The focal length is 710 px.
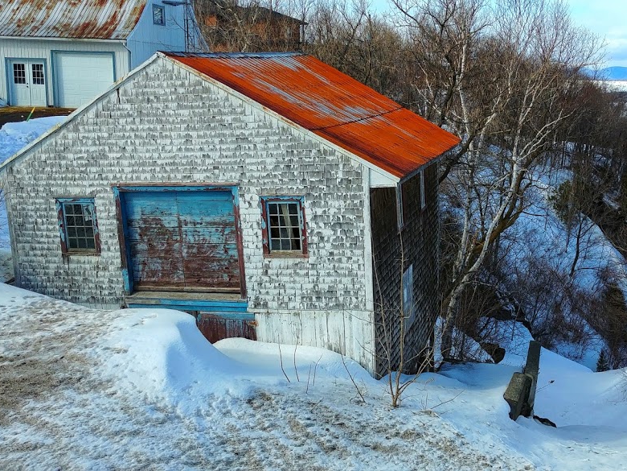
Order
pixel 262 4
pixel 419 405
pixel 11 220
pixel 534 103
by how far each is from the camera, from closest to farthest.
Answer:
pixel 419 405 < pixel 11 220 < pixel 534 103 < pixel 262 4

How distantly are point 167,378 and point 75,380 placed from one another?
123 cm

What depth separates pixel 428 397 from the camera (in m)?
9.80

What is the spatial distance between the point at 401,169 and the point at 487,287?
17691 millimetres

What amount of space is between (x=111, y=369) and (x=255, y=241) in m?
3.03

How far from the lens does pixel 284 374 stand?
1012 centimetres

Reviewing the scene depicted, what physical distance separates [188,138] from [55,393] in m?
4.34

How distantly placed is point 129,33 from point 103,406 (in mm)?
23266

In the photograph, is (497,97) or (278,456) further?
(497,97)

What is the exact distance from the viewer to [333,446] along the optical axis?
7755 millimetres

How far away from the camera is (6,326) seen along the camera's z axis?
11041mm

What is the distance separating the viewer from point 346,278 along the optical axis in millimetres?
10903

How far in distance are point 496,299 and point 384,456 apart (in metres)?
21.8

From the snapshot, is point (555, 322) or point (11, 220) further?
point (555, 322)

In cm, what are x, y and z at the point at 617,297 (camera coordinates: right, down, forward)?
(1399, 285, 3206)

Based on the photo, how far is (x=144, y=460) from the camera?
725 cm

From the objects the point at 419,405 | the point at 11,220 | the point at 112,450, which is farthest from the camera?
the point at 11,220

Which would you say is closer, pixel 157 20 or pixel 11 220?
pixel 11 220

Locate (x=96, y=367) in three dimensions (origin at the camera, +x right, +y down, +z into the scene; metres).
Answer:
(-2.84, 1.73, 9.37)

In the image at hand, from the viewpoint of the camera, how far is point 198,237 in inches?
462

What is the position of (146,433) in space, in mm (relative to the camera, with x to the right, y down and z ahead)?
(-1821, 2162, 7800)

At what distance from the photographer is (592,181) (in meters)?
40.6

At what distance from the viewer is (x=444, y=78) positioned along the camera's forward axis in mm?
24837
